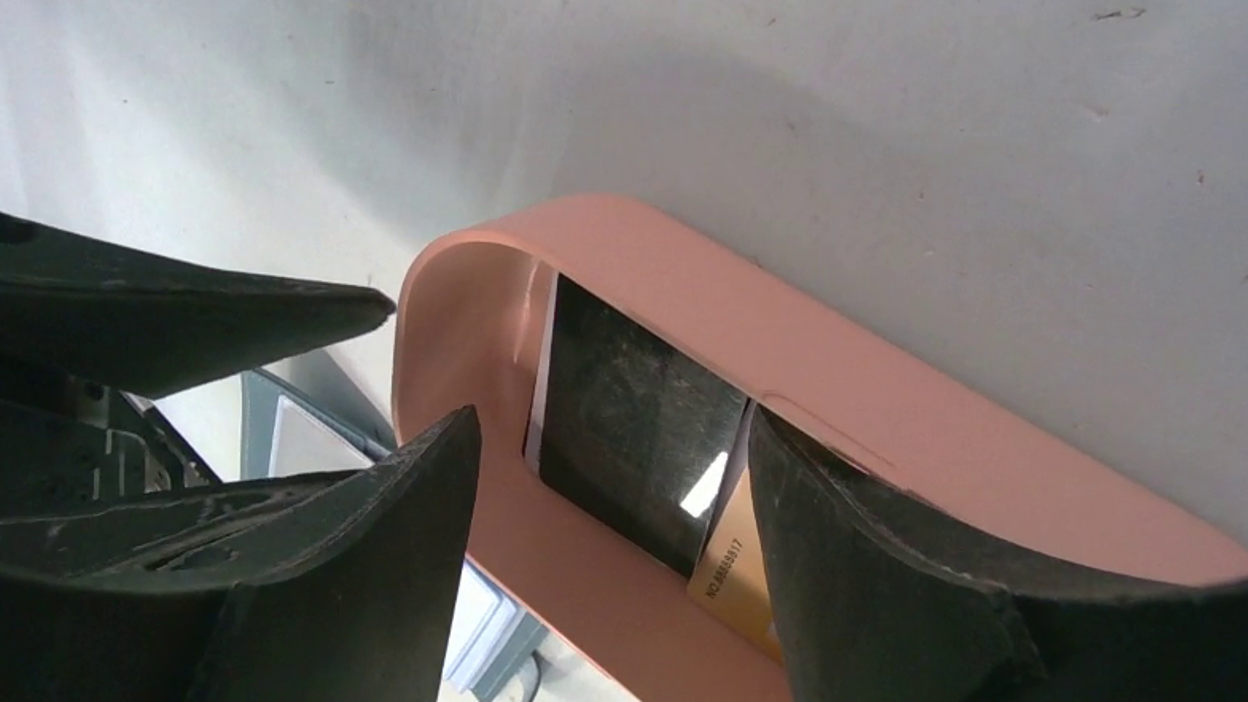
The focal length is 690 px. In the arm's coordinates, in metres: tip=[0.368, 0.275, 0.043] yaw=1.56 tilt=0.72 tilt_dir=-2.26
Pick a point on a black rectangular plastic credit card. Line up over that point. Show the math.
Black rectangular plastic credit card: pixel (642, 425)
Going straight down, the gripper lands at: (653, 391)
Offset right in the image ≈ -0.003 m
Offset up in the image ≈ -0.011 m
Image right, in the arm's axes = (cos(yaw), sin(yaw)) = (cos(1.56), sin(1.56)) = (0.011, 1.000)
Image up, in the arm's axes = (-sin(yaw), cos(yaw)) = (-1.000, 0.011)
Move = offset right × image right + offset up × image up = -0.003 × (0.011, 1.000) + (-0.011) × (-1.000, 0.011) = (0.011, -0.003) m
Target = tip + move = (0.368, 0.275) + (0.011, -0.003) = (0.379, 0.272) m
Distance to move = √(0.011² + (-0.003)²) = 0.011 m
Lined up to begin with (within 0.02 m)? 0.011 < 0.02, so yes
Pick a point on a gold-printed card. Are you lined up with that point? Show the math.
Gold-printed card: pixel (737, 569)
Going straight down, the gripper lands at: (653, 391)
Offset right in the image ≈ 0.024 m
Offset up in the image ≈ -0.046 m
Image right, in the arm's axes = (cos(yaw), sin(yaw)) = (cos(1.56), sin(1.56)) = (0.011, 1.000)
Image up, in the arm's axes = (-sin(yaw), cos(yaw)) = (-1.000, 0.011)
Move = offset right × image right + offset up × image up = 0.024 × (0.011, 1.000) + (-0.046) × (-1.000, 0.011) = (0.046, 0.023) m
Target = tip + move = (0.368, 0.275) + (0.046, 0.023) = (0.414, 0.298) m
Distance to move = √(0.046² + 0.023²) = 0.051 m
Lined up (within 0.02 m)? 0.051 ≥ 0.02, so no
